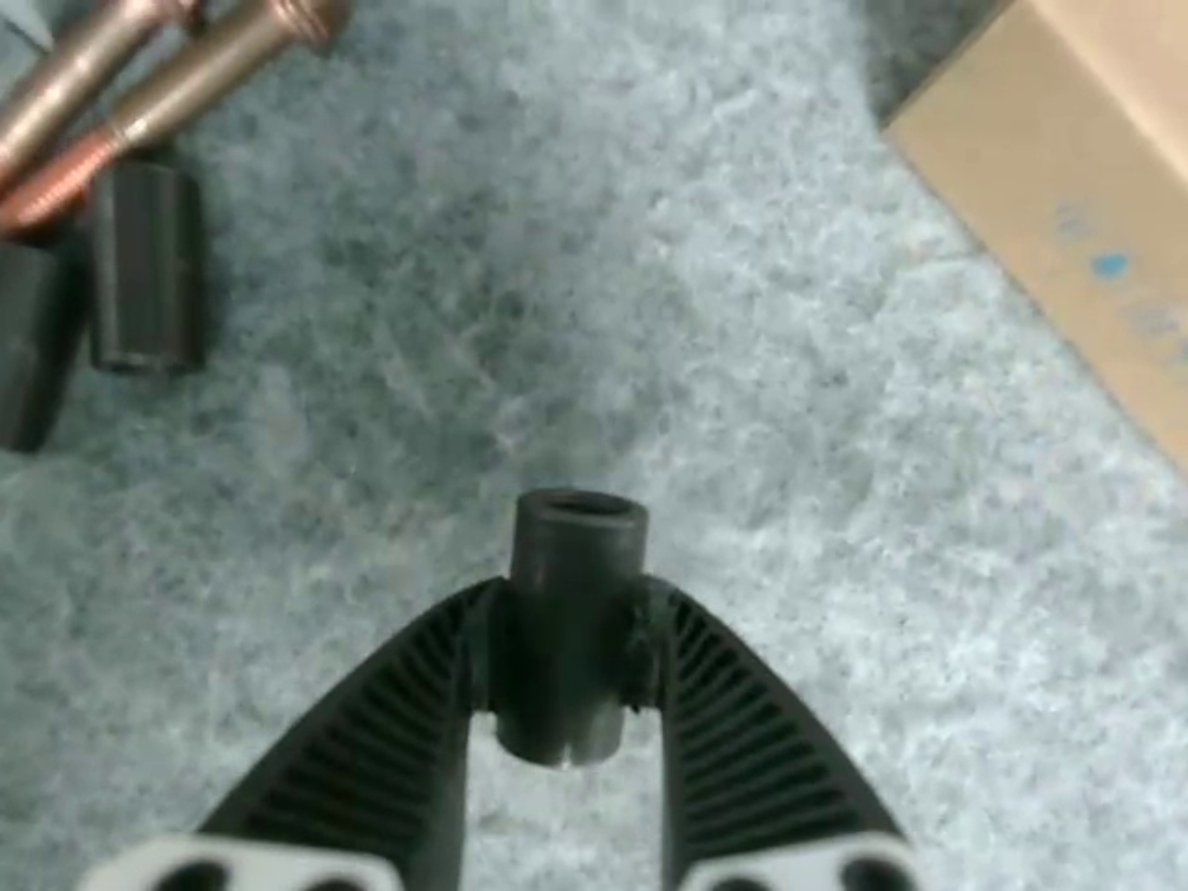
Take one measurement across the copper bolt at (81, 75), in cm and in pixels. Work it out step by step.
Actual size: about 1.1 cm
Endpoints: (55, 48), (97, 93)
Size in pixels = sqrt((97 - 55)^2 + (93 - 48)^2) = 62 px
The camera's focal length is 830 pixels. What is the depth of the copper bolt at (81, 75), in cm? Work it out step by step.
Depth = focal length * actual size / size in pixels = 830 * 1.1 / 62 = 14.7 cm
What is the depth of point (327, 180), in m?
0.162
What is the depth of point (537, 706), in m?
0.114
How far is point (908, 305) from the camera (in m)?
0.173
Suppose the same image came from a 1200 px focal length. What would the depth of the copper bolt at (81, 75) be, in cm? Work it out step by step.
Depth = focal length * actual size / size in pixels = 1200 * 1.1 / 62 = 21.3 cm
